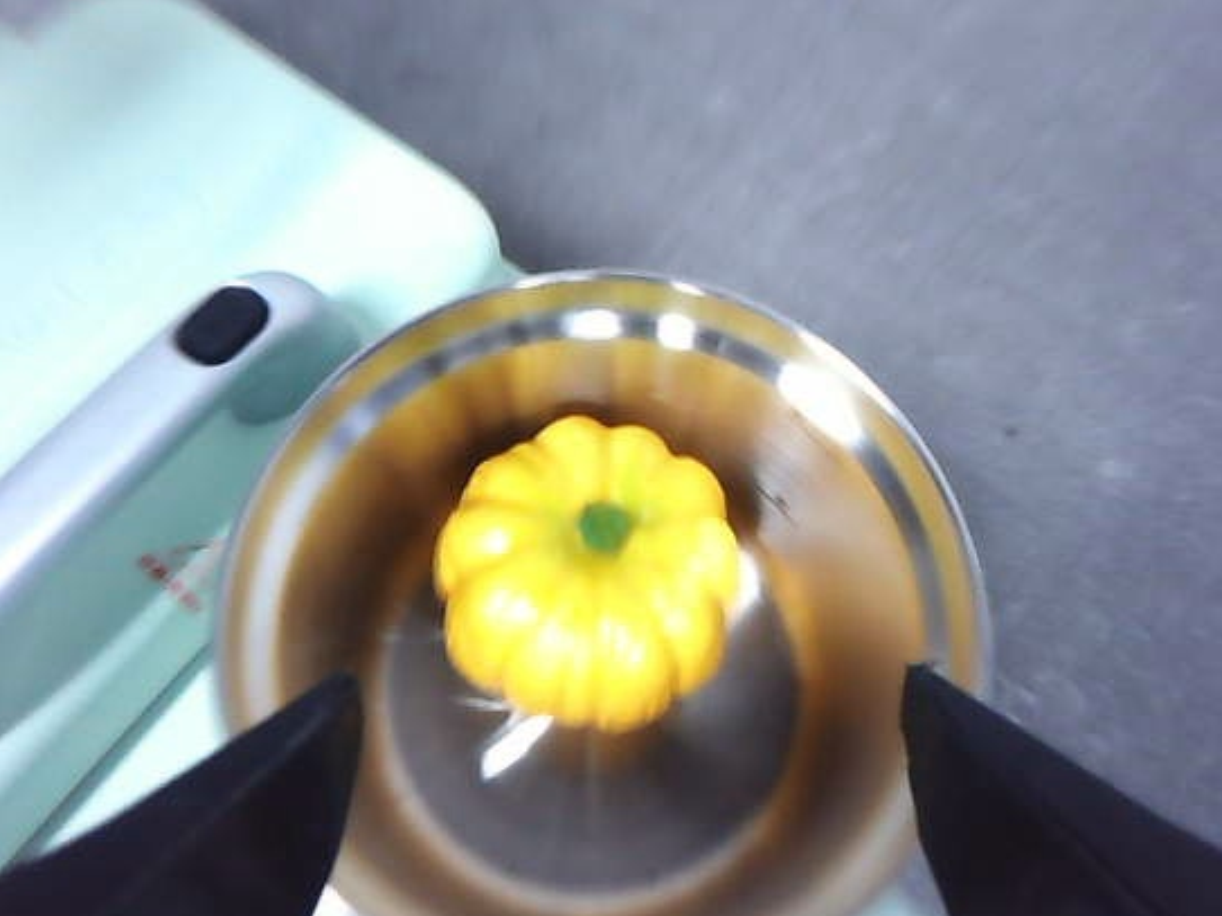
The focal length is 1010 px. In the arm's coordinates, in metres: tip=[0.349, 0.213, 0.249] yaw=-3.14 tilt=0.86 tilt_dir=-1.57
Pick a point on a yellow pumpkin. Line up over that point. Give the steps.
Yellow pumpkin: at (590, 572)
Spot straight below the gripper: (618, 851)
Offset right in the picture ≈ -0.008 m
Offset up in the picture ≈ 0.059 m
Picture right, in the arm's axes = (cos(yaw), sin(yaw)) = (cos(-3.14), sin(-3.14)) = (-1.000, -0.002)
Picture up, in the arm's axes = (-sin(yaw), cos(yaw)) = (0.002, -1.000)
Move = offset right * picture right + offset up * picture up = -0.008 * (-1.000, -0.002) + 0.059 * (0.002, -1.000) = (0.008, -0.059) m
New position = tip + move = (0.349, 0.213) + (0.008, -0.059) = (0.357, 0.154) m
Length of the move = sqrt(0.008^2 + (-0.059)^2) = 0.060 m
Lined up before moving (within 0.02 m)? 0.060 >= 0.02, so no
